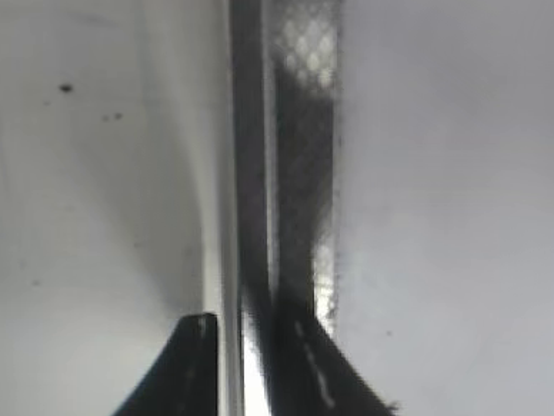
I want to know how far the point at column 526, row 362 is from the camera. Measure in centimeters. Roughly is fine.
14
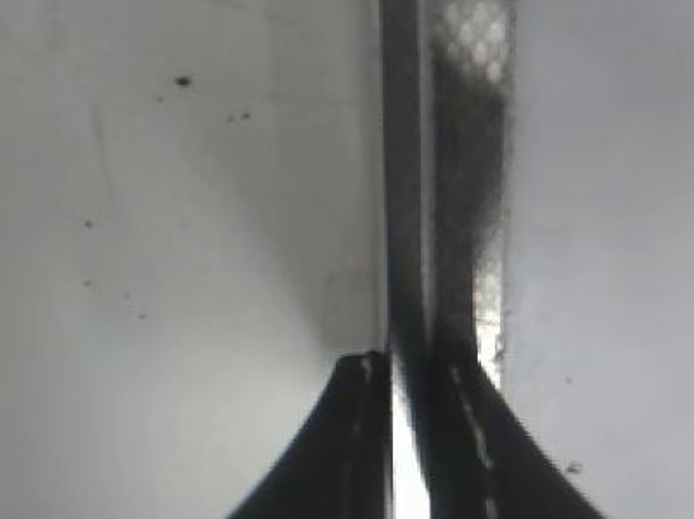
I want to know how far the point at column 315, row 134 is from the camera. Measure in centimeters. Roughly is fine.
12
